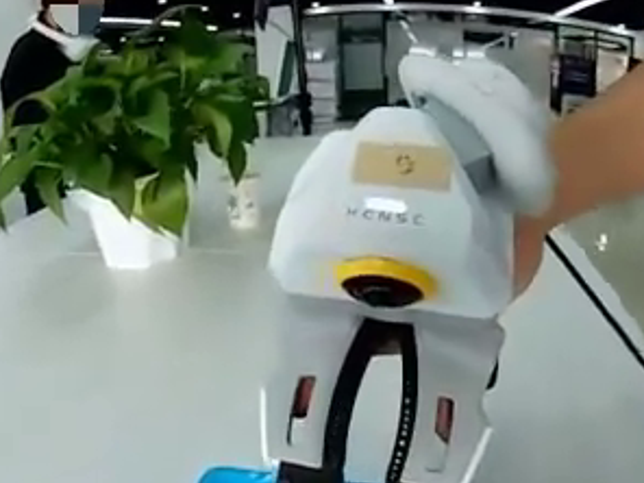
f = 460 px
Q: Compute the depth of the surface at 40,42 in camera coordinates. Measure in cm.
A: Around 118.2 cm.
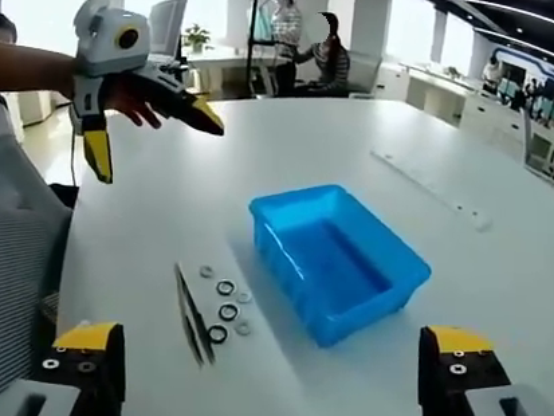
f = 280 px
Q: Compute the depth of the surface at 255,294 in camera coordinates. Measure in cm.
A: Around 26.6 cm.
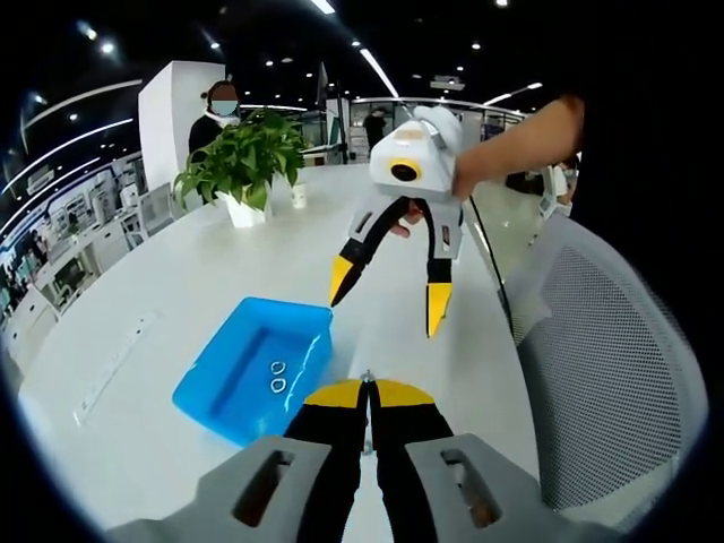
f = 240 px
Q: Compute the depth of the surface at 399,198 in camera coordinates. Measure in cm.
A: Around 23.1 cm.
